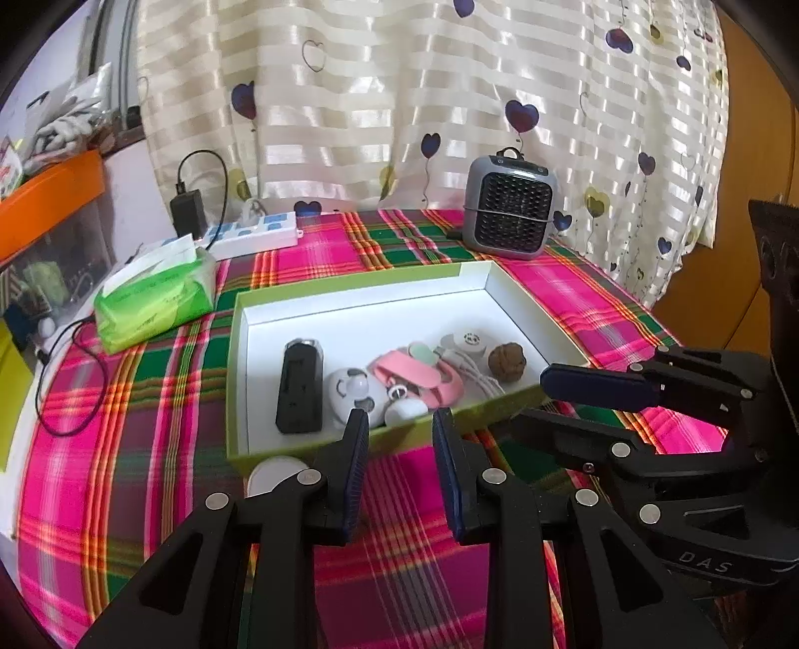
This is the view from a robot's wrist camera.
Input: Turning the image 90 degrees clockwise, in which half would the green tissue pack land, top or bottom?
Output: top
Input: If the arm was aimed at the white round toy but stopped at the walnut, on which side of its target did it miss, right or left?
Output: right
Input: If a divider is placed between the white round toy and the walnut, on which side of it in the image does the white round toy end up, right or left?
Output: left
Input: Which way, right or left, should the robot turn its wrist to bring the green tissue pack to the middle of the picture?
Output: left
